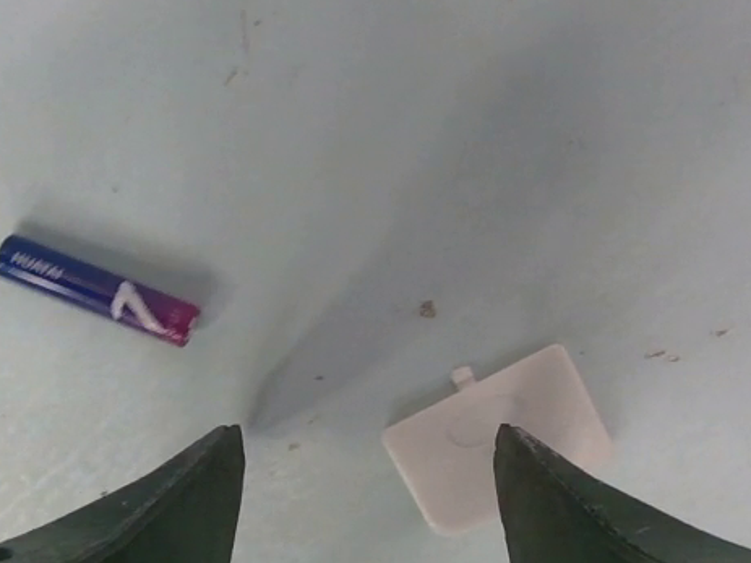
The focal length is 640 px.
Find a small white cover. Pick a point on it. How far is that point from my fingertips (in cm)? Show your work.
Where the fingertips would meet: pixel (367, 437), depth ≈ 14.9 cm
Small white cover: pixel (497, 396), depth ≈ 15.6 cm
Forward = object depth - fingertip depth = 15.6 - 14.9 = 0.7 cm
Right of the fingertips ≈ 3.2 cm
Down from the fingertips ≈ -0.9 cm
Distance = √(forward² + right² + down²) = √(0.7² + 3.2² + (-0.9)²) = 3.4 cm
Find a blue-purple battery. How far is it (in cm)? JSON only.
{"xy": [98, 291], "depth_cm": 13.8}
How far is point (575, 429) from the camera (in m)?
0.160
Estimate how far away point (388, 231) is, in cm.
14.4
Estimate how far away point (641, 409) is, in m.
0.158
